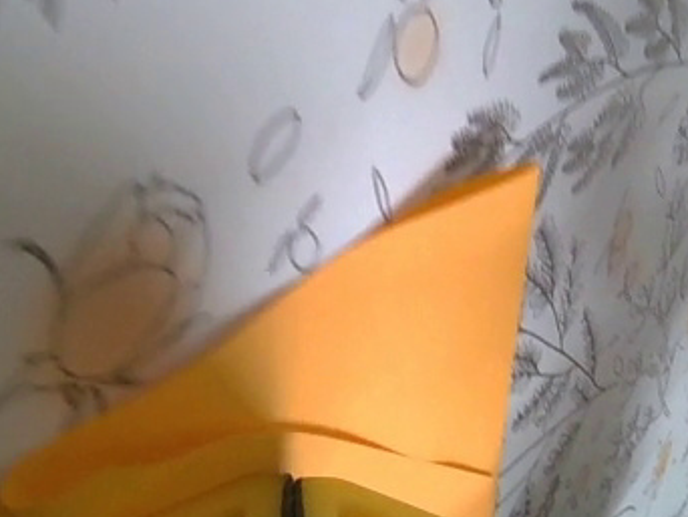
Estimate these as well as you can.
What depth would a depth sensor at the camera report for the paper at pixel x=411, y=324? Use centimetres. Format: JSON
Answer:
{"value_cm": 10.8}
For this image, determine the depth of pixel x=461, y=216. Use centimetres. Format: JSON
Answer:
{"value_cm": 11.0}
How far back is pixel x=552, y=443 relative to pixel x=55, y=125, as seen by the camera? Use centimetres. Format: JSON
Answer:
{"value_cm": 12.1}
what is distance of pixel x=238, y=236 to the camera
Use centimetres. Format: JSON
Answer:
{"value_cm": 7.9}
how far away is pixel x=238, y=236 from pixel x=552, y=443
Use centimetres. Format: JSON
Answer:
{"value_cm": 12.3}
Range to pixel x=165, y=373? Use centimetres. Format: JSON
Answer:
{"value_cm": 7.6}
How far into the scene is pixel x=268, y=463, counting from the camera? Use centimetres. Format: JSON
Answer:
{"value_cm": 9.1}
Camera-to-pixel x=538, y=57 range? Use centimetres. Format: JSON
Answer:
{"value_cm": 12.1}
